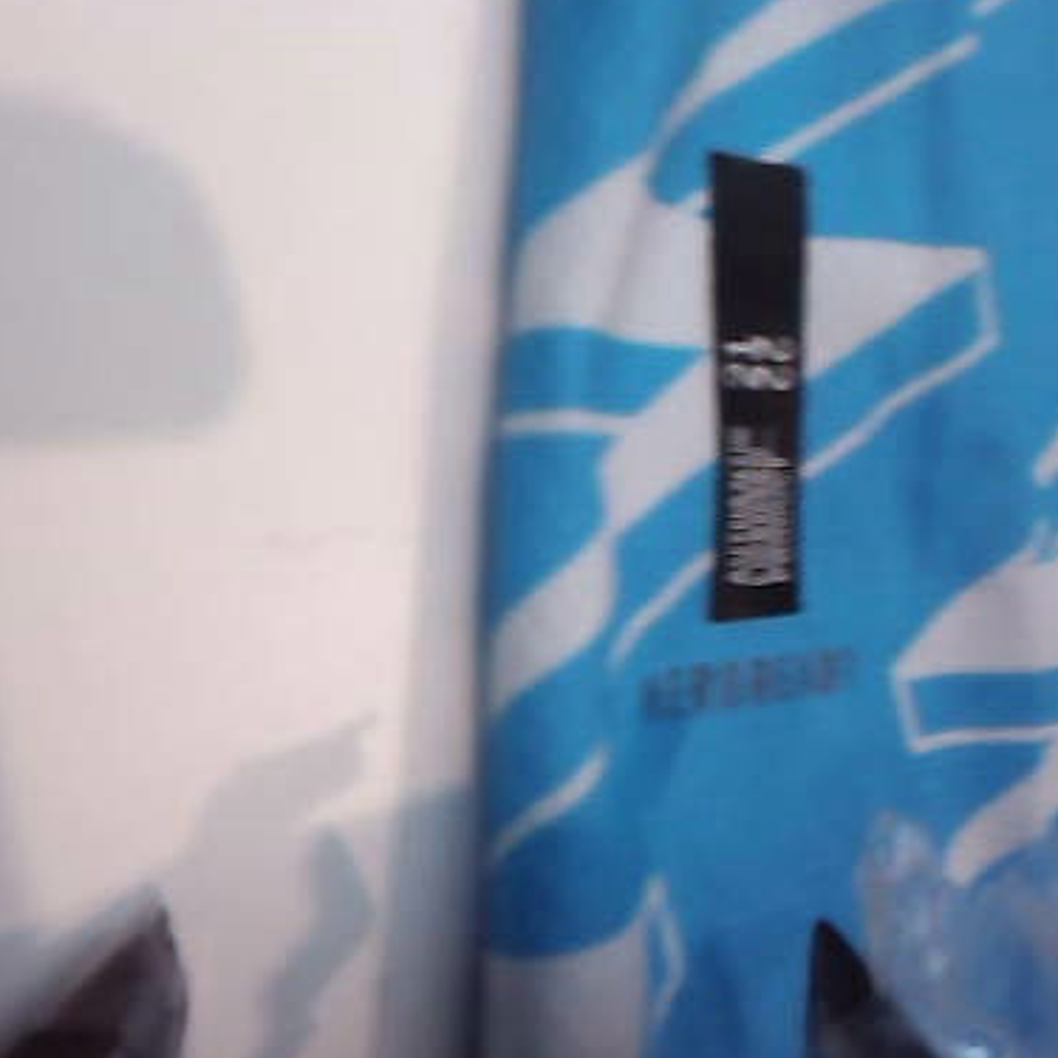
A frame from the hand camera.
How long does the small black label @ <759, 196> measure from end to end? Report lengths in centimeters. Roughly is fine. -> Around 5 cm.
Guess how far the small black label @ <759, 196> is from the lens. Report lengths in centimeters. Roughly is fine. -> Around 15 cm.
